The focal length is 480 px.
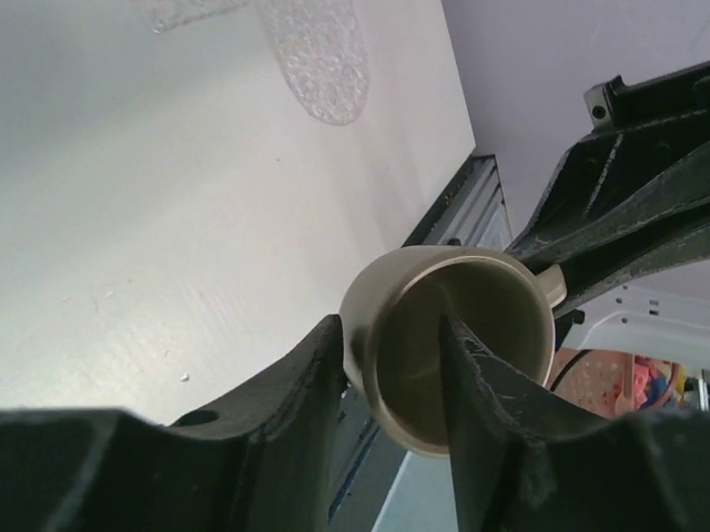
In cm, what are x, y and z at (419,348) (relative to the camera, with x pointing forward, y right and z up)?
(16.4, 2.3, -2.9)

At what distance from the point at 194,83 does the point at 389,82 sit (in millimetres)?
232

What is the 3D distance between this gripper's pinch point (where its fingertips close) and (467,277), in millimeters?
32

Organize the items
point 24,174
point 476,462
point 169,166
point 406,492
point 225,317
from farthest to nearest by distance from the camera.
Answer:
point 406,492, point 225,317, point 169,166, point 24,174, point 476,462

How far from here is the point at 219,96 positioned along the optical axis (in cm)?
29.2

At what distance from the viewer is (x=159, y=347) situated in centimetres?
25.5

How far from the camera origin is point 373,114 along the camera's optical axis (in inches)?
17.04

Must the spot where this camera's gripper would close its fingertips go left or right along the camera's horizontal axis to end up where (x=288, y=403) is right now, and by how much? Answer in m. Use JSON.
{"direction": "left", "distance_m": 0.023}

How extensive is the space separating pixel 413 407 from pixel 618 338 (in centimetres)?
32.7

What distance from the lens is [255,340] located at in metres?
0.31

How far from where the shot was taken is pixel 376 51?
44.0 cm

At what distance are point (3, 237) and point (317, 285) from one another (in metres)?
0.20

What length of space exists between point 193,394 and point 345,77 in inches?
10.76

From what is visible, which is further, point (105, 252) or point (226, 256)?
point (226, 256)

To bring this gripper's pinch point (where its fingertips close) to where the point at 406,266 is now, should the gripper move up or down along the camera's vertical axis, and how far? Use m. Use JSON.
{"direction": "up", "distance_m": 0.018}

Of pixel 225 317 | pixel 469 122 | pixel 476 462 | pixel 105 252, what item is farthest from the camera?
pixel 469 122

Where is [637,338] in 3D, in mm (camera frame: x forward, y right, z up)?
(391, 244, -63)

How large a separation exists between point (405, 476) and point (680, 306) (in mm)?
295

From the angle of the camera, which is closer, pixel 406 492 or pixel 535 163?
pixel 406 492

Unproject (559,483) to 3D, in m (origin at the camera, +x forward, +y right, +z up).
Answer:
(0.049, 0.022, -0.023)

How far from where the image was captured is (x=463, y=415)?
0.316 feet

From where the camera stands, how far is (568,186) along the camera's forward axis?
0.19m

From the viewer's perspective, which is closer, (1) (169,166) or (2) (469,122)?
(1) (169,166)

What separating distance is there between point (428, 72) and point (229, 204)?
0.34 metres

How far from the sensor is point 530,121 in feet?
2.15

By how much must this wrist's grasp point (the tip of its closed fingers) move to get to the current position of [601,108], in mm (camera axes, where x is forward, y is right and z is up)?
(44, 93, 85)

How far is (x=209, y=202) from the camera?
28.4 cm
